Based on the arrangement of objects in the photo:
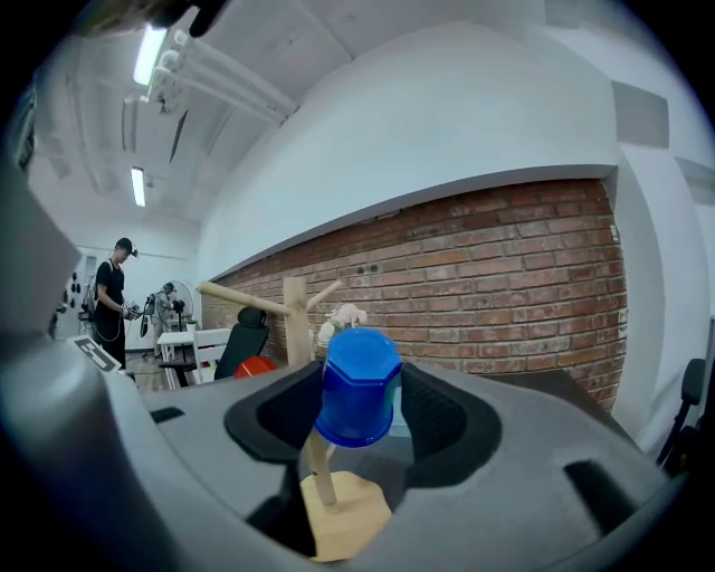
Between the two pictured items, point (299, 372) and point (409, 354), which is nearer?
point (299, 372)

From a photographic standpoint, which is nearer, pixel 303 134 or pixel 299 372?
pixel 299 372

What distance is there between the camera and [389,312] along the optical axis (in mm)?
701

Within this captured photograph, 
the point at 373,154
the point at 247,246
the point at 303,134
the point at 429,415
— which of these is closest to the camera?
the point at 429,415

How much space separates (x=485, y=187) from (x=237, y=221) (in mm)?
2005

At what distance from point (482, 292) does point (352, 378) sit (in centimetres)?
60.8

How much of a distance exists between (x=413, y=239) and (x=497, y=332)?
0.47 m

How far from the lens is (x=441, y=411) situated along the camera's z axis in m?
0.06

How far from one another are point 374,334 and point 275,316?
48.95 inches

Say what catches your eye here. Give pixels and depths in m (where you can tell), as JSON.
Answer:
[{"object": "person", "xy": [111, 301]}, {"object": "blue cup", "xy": [358, 384], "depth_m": 0.092}]

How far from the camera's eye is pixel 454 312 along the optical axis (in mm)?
562

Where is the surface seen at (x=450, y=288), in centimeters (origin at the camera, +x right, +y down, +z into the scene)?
(33.9, 2.9, 57.5)

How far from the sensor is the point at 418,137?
521mm

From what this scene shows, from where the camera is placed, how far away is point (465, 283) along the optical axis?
548 mm

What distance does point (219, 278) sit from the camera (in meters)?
2.13

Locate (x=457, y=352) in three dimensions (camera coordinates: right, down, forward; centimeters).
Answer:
(36.3, 26.4, 54.1)

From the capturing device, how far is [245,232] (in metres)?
1.30

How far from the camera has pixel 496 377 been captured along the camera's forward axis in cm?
43.2
